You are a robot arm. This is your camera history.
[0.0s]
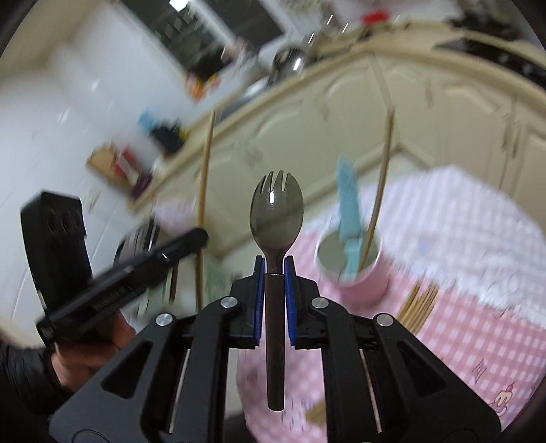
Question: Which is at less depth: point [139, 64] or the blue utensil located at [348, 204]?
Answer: It's the blue utensil located at [348, 204].

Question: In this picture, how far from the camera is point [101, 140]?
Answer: 118.8cm from the camera.

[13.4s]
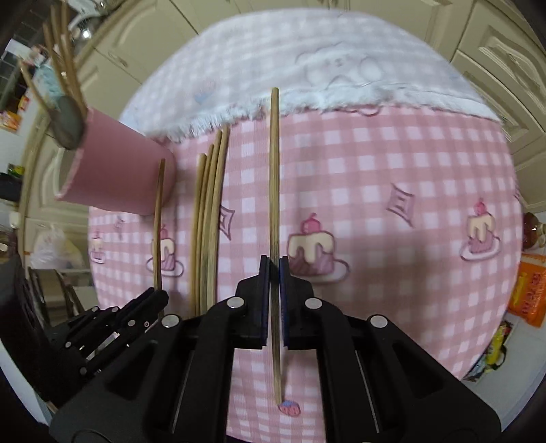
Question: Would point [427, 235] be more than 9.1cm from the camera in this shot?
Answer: Yes.

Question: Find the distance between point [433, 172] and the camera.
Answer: Point [433, 172] sits about 13.2cm away.

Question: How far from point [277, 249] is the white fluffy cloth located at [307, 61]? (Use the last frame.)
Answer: Roughly 18.0cm in a straight line.

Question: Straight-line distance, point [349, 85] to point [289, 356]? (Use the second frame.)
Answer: My estimate is 23.9cm.

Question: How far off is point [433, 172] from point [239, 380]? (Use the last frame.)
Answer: 25.3cm

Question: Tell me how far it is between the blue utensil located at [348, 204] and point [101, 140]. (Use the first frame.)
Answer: Somewhere around 183.7cm.

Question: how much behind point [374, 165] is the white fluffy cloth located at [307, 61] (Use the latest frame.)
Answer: The white fluffy cloth located at [307, 61] sits 2.3cm further back.

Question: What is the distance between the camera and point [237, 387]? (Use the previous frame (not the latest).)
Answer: Close to 27.1cm.

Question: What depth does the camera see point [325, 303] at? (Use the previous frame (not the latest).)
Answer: Estimated at 8.2cm.

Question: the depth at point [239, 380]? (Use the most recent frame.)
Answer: That's 15.1cm.

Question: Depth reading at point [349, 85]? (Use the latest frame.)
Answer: It's 15.6cm away.

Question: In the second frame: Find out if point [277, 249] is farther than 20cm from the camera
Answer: No.

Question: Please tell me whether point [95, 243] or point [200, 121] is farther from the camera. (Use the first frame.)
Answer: Point [200, 121] is deeper.

